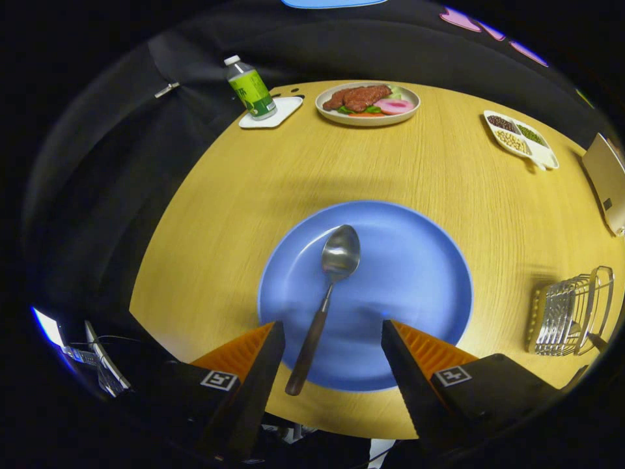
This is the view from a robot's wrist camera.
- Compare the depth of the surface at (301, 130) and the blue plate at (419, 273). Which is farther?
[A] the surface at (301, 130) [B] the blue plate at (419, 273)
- [A] the surface at (301, 130)
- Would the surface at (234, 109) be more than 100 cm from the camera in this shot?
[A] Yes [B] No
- [B] No
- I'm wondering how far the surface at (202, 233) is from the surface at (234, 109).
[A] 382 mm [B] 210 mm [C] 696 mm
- [C] 696 mm
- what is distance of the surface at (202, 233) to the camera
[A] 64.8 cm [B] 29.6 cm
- [B] 29.6 cm
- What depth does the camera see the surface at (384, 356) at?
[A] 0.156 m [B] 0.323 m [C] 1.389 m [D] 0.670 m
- [A] 0.156 m
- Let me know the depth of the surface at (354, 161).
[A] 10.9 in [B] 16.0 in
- [A] 10.9 in
